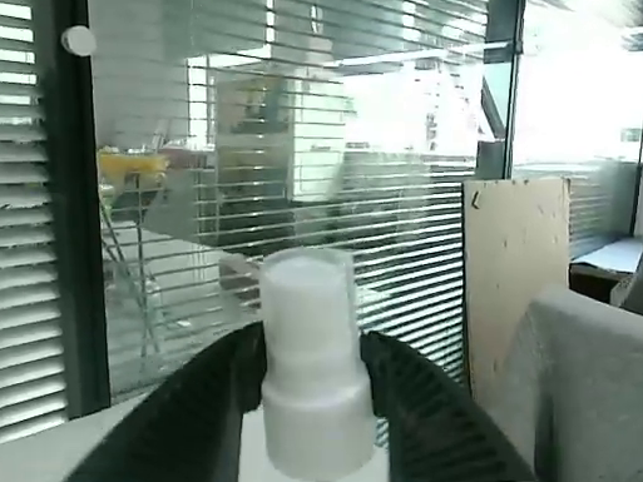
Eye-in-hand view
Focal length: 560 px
Measured from the camera, the closer of the spot at pixel (24, 401) and the spot at pixel (149, 372) is the spot at pixel (24, 401).
Out of the spot at pixel (410, 223) and the spot at pixel (178, 311), the one further from the camera is the spot at pixel (410, 223).
Weighing the spot at pixel (540, 110) against the spot at pixel (85, 314) for camera distance, the nearer is the spot at pixel (85, 314).
Along the camera's viewing axis, the spot at pixel (331, 144) is 92.4 centimetres out.
The straight-line distance between the spot at pixel (85, 314) and the spot at pixel (149, 372) is 14.5 centimetres.
